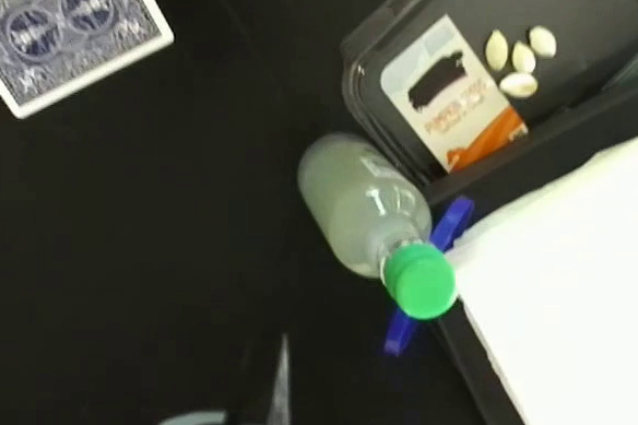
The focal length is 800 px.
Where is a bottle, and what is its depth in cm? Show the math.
Pixel: (367, 204)
Edges: (343, 264), (417, 190)
Size in the image = sqrt((417 - 343)**2 + (264 - 190)**2) = 105 px
True size ~ 4.5 cm
Depth = focal length * true size / size in the image = 800 * 4.5 / 105 = 34.3 cm
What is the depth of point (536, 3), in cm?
42.9
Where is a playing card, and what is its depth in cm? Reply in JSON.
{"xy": [57, 16], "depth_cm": 38.8}
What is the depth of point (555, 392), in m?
0.42
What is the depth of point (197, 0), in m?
0.40
